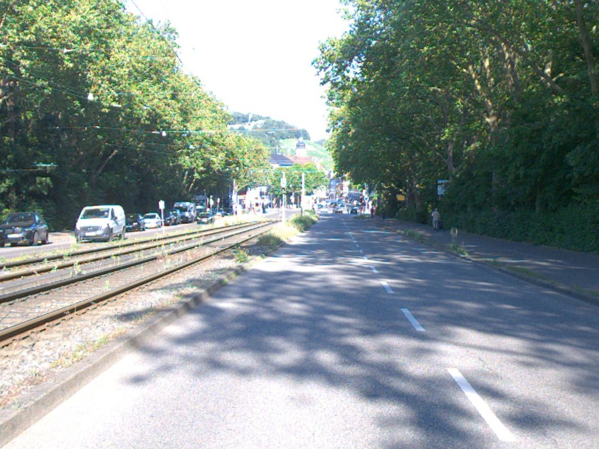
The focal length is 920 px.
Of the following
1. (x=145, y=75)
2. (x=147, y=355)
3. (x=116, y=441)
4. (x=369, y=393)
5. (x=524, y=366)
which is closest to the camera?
(x=116, y=441)

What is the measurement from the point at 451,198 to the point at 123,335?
62137 mm

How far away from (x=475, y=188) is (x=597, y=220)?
26.2 metres

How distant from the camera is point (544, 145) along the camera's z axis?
35.2 metres

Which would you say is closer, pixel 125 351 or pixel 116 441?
pixel 116 441

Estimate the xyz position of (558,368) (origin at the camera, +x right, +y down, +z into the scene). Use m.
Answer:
(2.70, 1.43, 9.47)

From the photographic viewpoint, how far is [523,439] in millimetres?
6401

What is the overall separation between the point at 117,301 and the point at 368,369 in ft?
24.7

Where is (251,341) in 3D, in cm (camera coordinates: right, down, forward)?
(-57, 135, 1117)

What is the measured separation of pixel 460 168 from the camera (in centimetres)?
7522

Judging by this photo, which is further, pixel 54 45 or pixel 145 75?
pixel 145 75

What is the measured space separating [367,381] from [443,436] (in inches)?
88.3

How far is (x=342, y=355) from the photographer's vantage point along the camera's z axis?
1018 cm

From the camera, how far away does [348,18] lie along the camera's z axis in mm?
51300

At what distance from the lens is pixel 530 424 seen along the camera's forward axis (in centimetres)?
678

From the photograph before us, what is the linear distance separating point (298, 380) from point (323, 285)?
11471 millimetres

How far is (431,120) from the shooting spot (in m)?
77.5

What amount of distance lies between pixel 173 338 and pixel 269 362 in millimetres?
2226

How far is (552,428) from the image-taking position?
6677 mm

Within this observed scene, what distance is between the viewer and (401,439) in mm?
6409

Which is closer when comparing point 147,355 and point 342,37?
point 147,355

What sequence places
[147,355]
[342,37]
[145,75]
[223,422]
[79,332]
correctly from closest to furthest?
[223,422] → [147,355] → [79,332] → [342,37] → [145,75]

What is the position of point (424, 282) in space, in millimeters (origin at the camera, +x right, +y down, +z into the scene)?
(2944, 1291, 21378)
